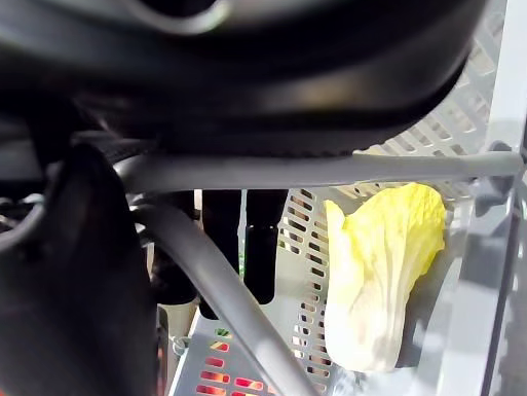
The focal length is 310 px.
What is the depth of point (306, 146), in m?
0.066
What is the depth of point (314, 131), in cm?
6.2
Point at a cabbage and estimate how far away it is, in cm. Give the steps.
Position in the image: (387, 244)
Edge pixels: (384, 189), (384, 370)
Size in pixels = 370 − 189 = 181 px
Physical size ≈ 14.5 cm
Depth = focal length × physical size ÷ size in pixels = 310 × 14.5 ÷ 181 = 24.8 cm
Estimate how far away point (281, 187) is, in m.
0.083
